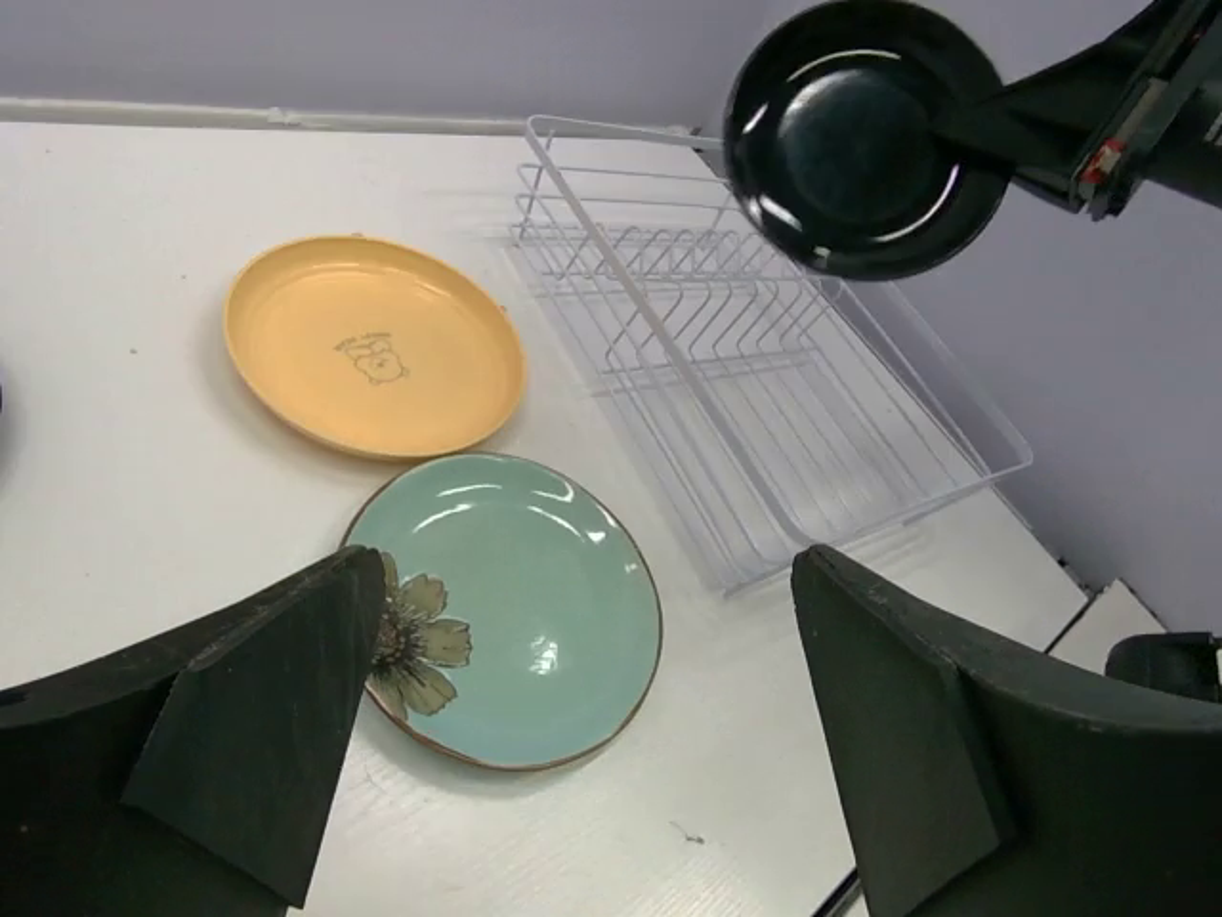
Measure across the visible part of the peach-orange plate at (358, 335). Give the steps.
True span: about 19.7 cm
Edges: (227, 299), (520, 397)
Span in the image = sqrt((520 - 227)^2 + (397 - 299)^2) = 309 px
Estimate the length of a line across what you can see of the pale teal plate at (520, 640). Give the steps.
True span: about 19.4 cm
Edges: (485, 455), (531, 769)
Span in the image = sqrt((531 - 485)^2 + (769 - 455)^2) = 317 px
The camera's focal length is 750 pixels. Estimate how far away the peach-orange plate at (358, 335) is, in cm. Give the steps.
Distance = focal length * true span / span in the image = 750 * 19.7 / 309 = 47.8 cm
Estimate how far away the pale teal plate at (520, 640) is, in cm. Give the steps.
Distance = focal length * true span / span in the image = 750 * 19.4 / 317 = 45.9 cm
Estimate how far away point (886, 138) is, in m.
0.388
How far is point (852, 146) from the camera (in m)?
0.387
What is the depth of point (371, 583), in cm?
14.3
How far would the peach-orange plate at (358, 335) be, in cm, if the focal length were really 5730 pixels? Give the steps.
Distance = focal length * true span / span in the image = 5730 * 19.7 / 309 = 365.3 cm
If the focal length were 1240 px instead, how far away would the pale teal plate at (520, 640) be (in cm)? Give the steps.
Distance = focal length * true span / span in the image = 1240 * 19.4 / 317 = 75.9 cm
